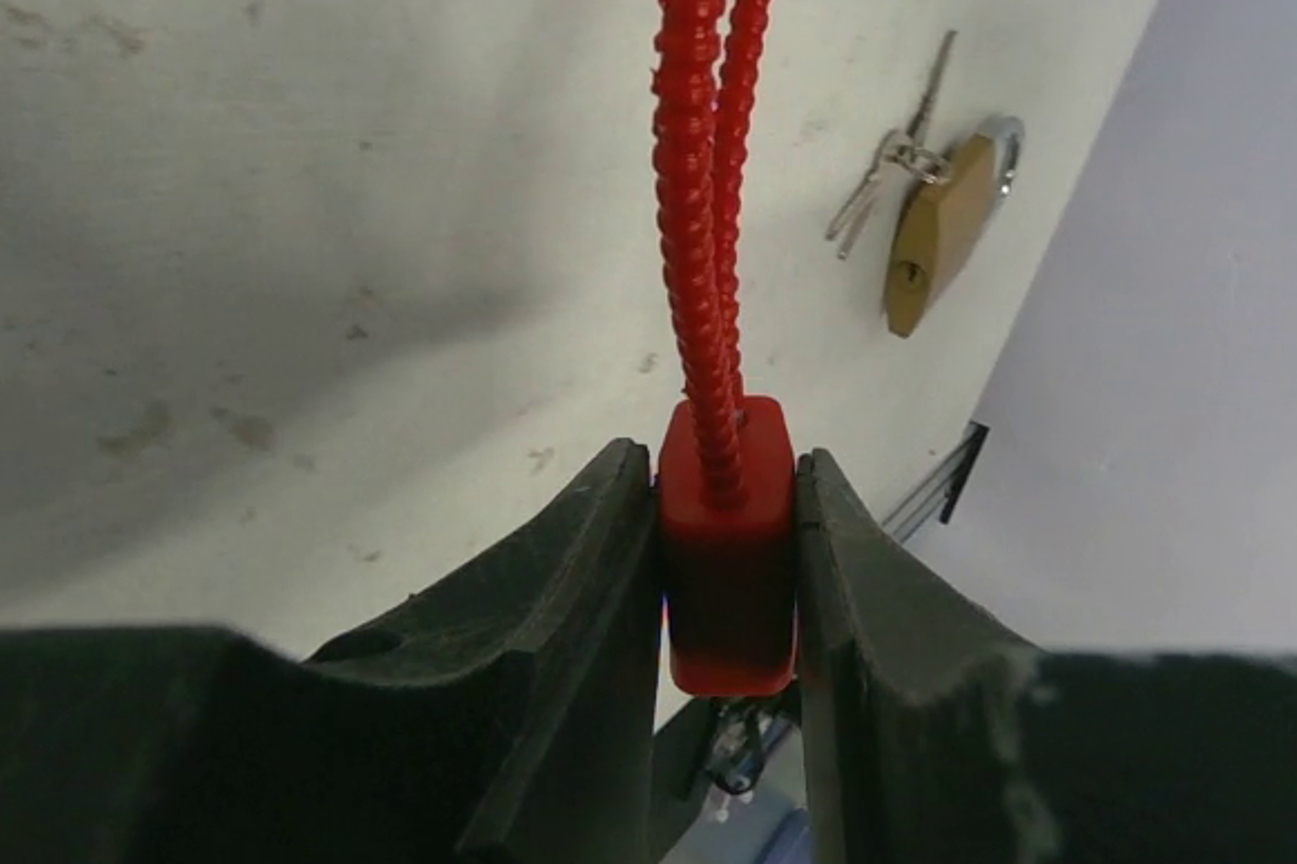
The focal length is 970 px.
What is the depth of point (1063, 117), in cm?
51.4
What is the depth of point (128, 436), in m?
0.12
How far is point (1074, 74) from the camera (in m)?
0.49
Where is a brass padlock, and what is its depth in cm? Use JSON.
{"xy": [949, 208], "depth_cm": 34.5}
